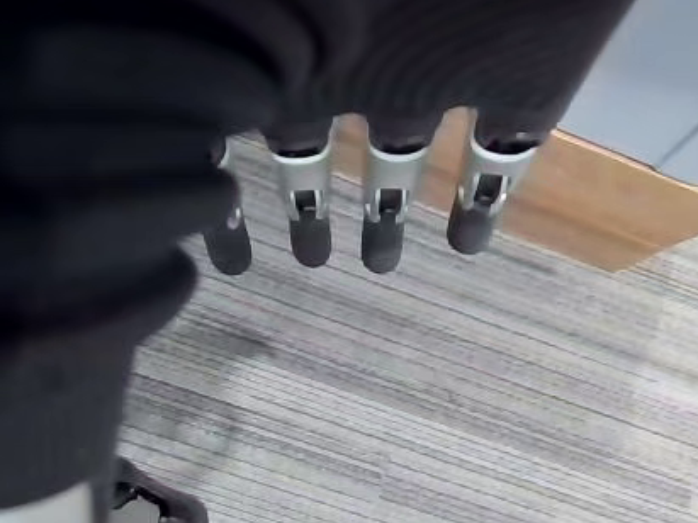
> Estimate the distance from the camera to the spot at pixel (250, 438). Answer in cm. Number only.
54.0
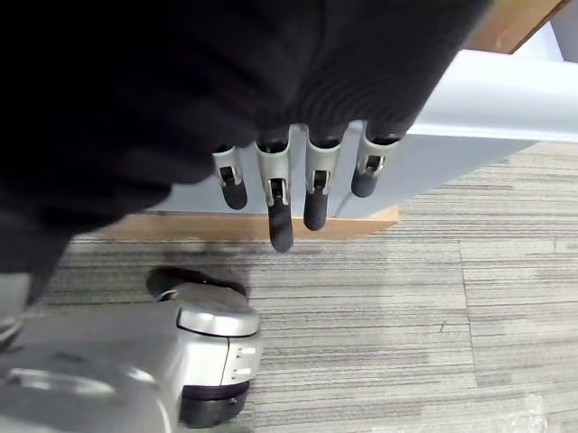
> Estimate the distance from the camera to the spot at pixel (252, 127). Answer in cm. Number only.
8.5
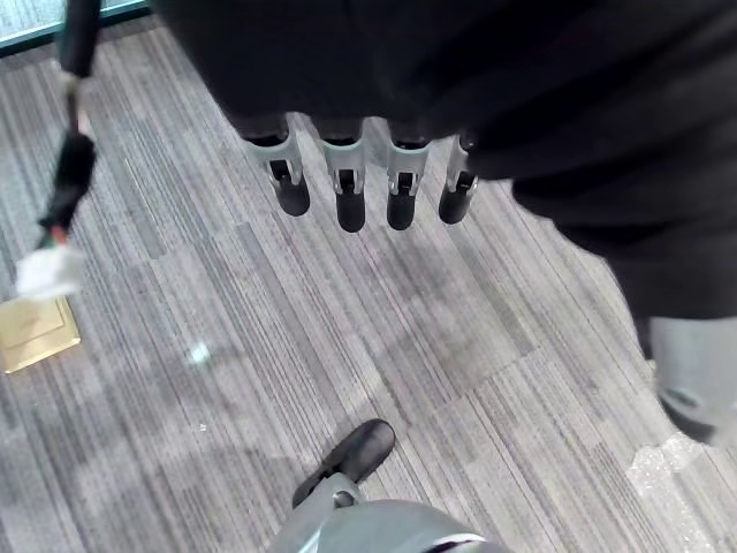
> Estimate the distance from the camera to the spot at pixel (377, 258). Answer in cm. Number only.
67.6
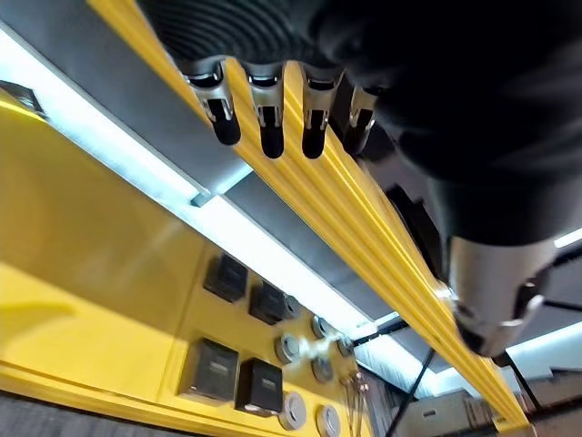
> Estimate the distance from the camera to the spot at pixel (243, 148). Answer in cm. Number only.
19.6
